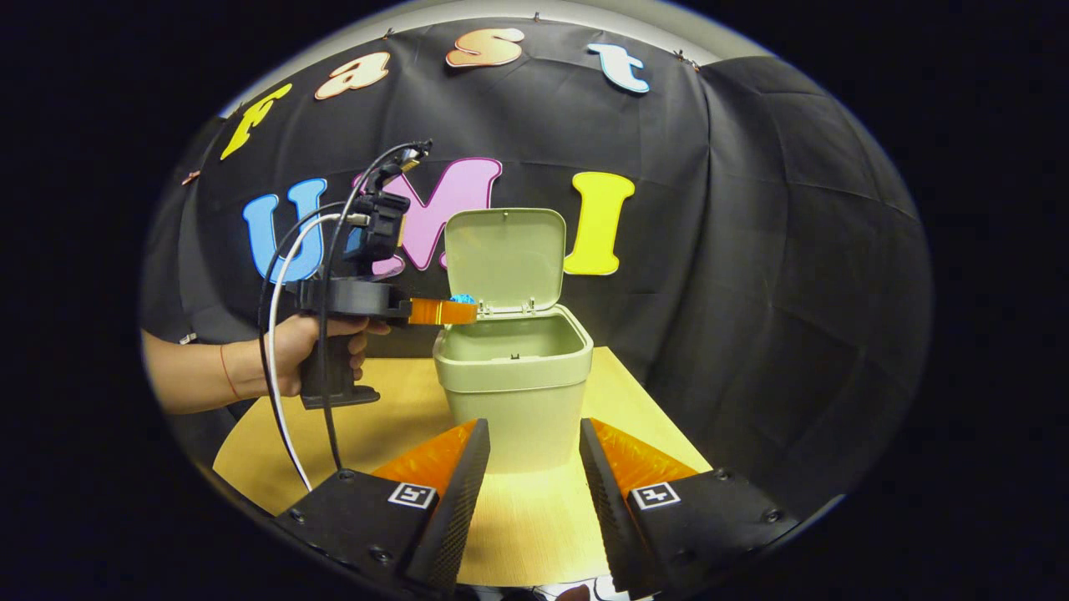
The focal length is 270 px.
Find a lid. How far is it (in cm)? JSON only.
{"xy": [503, 240], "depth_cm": 41.1}
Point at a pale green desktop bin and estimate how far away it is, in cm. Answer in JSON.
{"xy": [491, 364], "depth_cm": 27.8}
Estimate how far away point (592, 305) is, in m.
0.736
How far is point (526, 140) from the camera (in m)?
0.487
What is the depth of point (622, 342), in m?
0.829
